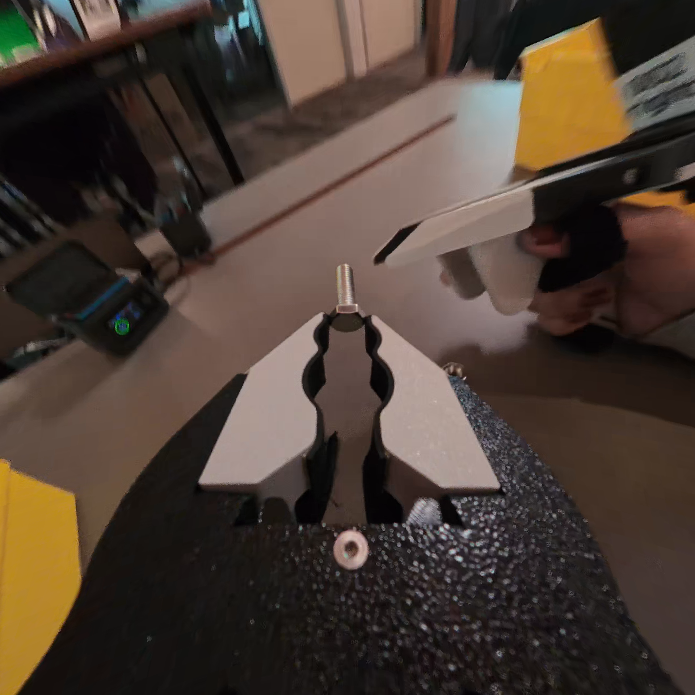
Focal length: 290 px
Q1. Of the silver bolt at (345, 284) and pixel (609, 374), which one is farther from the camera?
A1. Of pixel (609, 374) and the silver bolt at (345, 284), the one farther from the camera is pixel (609, 374).

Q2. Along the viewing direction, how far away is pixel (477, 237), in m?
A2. The distance between the lens and pixel (477, 237) is 0.131 meters.

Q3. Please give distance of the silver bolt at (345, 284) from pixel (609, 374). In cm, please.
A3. The 3D distance between the silver bolt at (345, 284) and pixel (609, 374) comes to 18.0 centimeters.

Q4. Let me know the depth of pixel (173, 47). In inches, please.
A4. The range from the camera to pixel (173, 47) is 44.1 inches.

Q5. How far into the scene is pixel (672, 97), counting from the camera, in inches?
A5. The distance from the camera to pixel (672, 97) is 5.6 inches.

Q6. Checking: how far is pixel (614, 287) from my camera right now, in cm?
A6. The z-distance from the camera to pixel (614, 287) is 17.4 centimeters.

